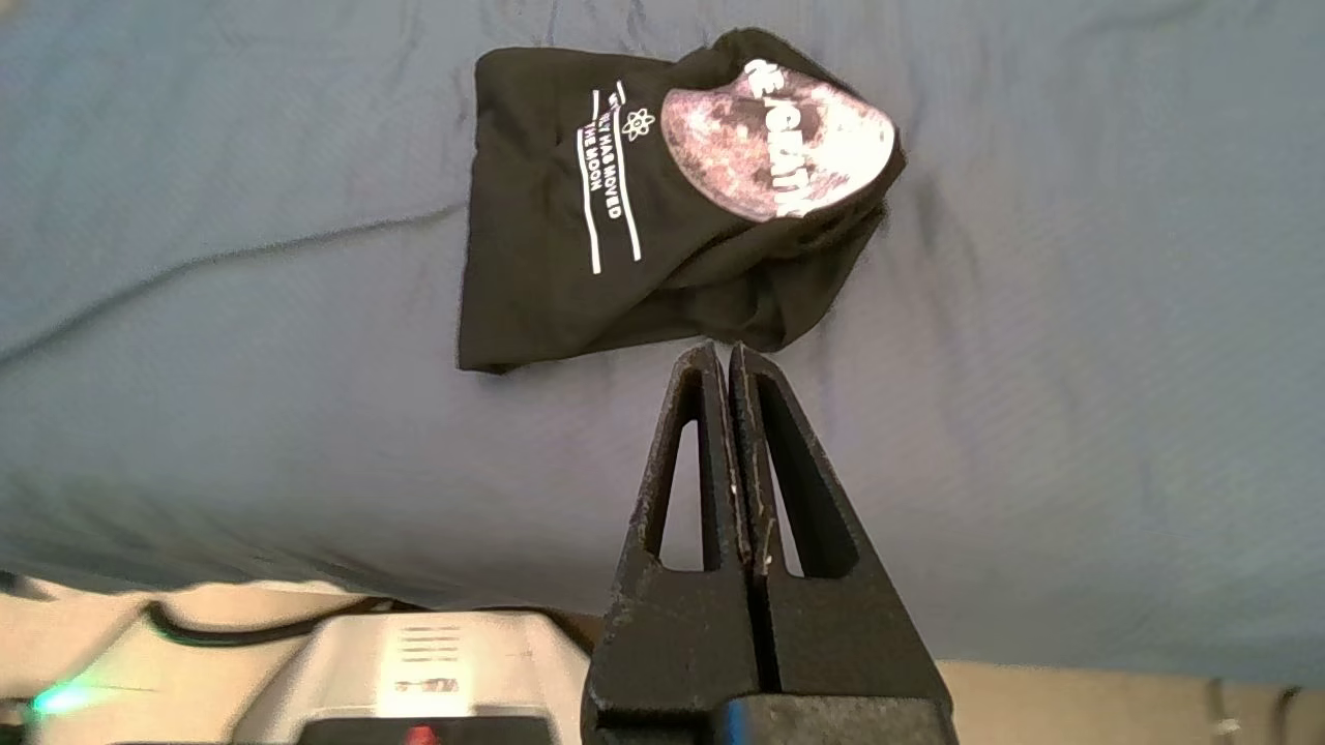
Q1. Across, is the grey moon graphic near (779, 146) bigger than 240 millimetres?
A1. no

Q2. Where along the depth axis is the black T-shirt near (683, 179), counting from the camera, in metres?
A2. 0.371

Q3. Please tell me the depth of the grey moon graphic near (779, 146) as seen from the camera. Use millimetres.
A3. 380

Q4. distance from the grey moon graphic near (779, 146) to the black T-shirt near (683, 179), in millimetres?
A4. 60

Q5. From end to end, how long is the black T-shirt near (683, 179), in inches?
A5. 10.3

